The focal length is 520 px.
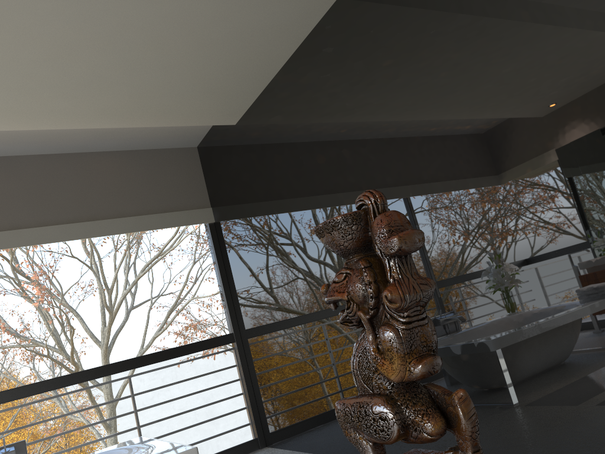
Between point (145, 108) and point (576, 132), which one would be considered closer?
point (576, 132)

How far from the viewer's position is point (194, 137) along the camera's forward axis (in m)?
5.15

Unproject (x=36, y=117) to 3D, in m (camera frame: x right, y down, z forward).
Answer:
(-1.82, -0.71, 3.60)

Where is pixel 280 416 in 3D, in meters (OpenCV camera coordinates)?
(-0.19, 1.68, 4.51)

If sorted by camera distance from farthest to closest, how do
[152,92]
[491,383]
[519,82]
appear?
1. [152,92]
2. [491,383]
3. [519,82]

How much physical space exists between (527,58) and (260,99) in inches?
92.5

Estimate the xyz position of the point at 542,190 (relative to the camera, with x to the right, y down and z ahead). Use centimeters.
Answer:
(100, -13, 218)

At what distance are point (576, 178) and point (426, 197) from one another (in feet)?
2.68

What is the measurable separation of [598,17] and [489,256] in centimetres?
107

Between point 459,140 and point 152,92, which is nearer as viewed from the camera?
point 459,140

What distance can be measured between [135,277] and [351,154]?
1732 cm

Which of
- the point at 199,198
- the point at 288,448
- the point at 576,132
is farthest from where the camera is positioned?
the point at 199,198

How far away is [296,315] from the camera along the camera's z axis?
405cm

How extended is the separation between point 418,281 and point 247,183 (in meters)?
4.03

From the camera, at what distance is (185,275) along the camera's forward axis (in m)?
7.17

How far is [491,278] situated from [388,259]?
2076 mm

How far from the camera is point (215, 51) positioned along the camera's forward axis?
3.37m

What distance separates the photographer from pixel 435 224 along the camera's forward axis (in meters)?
2.71

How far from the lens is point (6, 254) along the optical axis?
6.12 meters

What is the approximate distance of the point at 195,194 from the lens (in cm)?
523

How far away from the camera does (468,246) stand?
254cm

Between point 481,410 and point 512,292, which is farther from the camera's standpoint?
point 481,410

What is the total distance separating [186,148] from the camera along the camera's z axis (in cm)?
534
